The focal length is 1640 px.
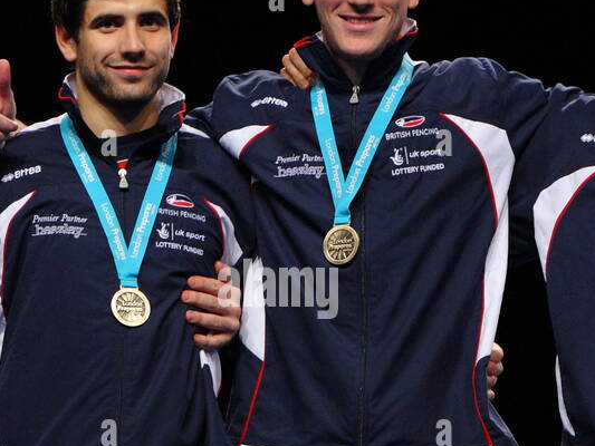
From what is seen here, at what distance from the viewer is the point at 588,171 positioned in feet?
11.1

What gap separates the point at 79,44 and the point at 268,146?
46cm

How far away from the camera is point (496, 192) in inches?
135

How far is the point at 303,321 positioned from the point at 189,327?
237 mm

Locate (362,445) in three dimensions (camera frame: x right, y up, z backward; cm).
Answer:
(13, -45, -328)

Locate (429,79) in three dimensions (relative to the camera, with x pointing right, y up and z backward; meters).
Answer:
(0.28, 0.31, -3.54)

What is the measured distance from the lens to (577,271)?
334 cm

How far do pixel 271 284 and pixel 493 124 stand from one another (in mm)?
575

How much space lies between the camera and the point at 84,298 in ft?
10.8

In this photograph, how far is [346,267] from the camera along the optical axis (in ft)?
11.1

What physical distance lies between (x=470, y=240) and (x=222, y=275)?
1.70ft

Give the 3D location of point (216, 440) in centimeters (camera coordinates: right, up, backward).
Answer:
(-16, -44, -327)

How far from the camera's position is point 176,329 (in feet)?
10.9

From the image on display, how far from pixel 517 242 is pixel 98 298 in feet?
2.95

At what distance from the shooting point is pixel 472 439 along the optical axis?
3292 mm

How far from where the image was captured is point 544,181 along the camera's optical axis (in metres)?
3.44

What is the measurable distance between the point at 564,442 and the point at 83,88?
4.11 feet

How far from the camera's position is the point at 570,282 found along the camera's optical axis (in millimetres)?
3345
